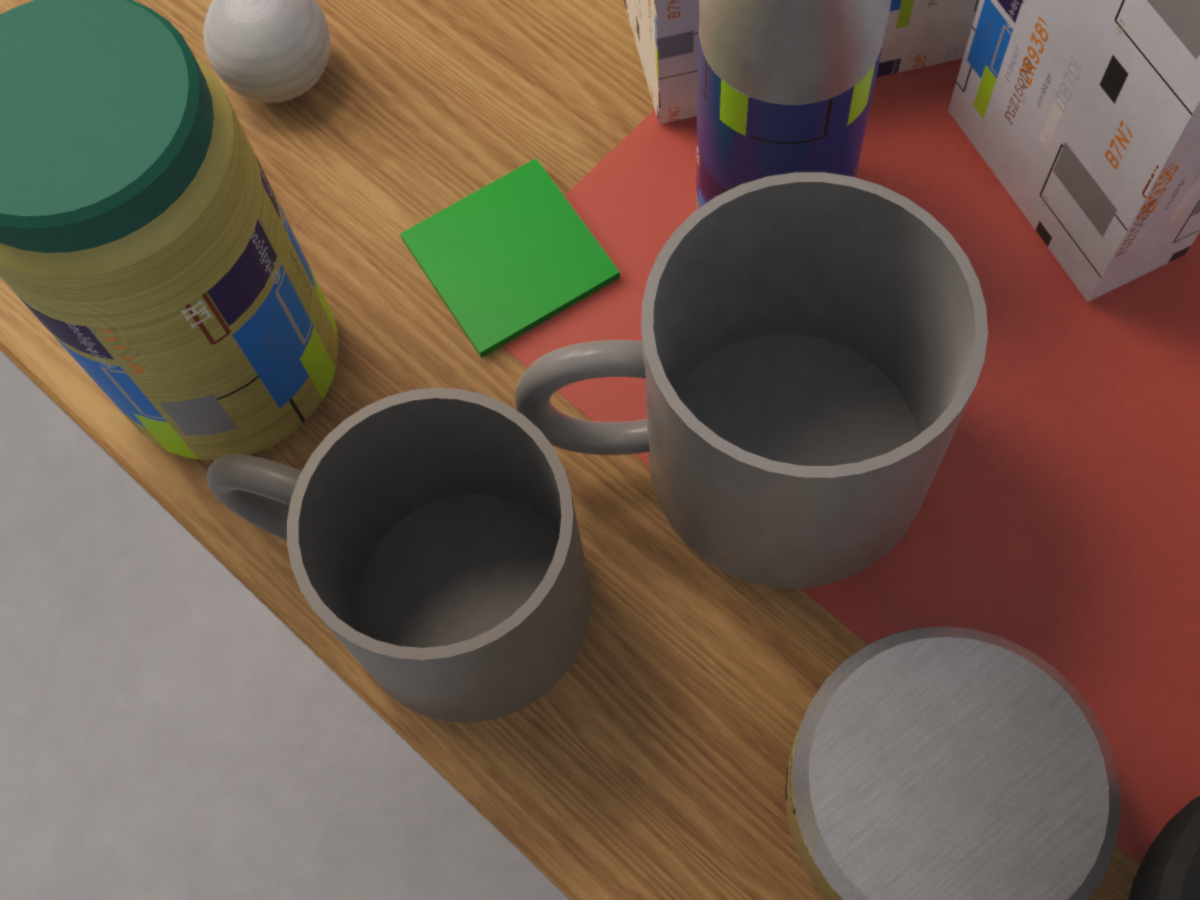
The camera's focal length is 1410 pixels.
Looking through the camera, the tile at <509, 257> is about 47cm away.
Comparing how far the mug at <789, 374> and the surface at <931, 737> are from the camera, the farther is the mug at <789, 374>.
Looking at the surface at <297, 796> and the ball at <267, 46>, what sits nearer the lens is the ball at <267, 46>.
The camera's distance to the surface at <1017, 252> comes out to 46cm.
